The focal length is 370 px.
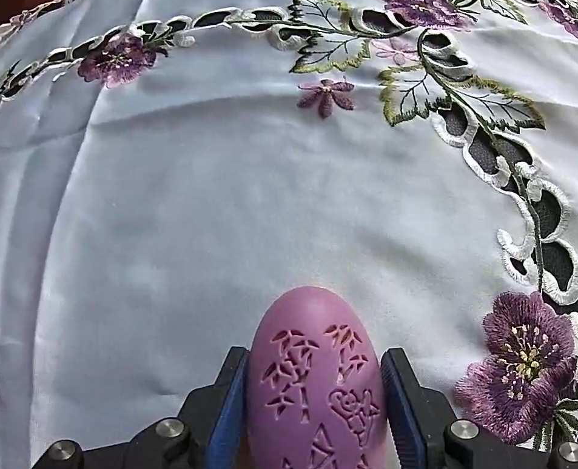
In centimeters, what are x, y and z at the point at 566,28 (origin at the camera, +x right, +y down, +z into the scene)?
(22.1, -17.6, 20.7)

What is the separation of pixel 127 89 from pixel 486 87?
0.203 meters

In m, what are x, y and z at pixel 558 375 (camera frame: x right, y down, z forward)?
(0.102, 0.053, 0.107)

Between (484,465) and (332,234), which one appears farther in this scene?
(332,234)

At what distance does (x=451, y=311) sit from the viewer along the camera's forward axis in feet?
0.409

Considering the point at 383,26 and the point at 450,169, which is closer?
the point at 450,169

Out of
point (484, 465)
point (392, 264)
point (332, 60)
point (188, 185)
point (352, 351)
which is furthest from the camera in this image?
point (332, 60)

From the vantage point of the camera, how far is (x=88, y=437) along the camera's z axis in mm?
111

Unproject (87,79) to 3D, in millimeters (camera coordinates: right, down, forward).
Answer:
(-131, -101, 200)

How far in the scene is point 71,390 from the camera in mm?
119

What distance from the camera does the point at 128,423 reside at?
114mm

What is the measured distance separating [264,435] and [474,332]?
0.082 meters

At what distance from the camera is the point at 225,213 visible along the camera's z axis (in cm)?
15.0

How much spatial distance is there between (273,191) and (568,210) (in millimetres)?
137

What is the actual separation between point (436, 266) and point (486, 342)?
0.035 metres

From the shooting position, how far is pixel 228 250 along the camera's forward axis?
0.469ft

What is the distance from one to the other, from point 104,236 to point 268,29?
15.2 centimetres

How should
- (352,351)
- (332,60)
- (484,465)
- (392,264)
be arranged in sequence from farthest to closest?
(332,60)
(392,264)
(352,351)
(484,465)

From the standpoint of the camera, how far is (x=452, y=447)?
0.220 feet

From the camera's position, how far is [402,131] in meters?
0.162

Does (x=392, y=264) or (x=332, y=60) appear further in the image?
(x=332, y=60)

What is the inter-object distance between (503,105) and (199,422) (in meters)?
0.199

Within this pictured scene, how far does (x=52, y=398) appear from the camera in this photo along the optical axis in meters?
0.118
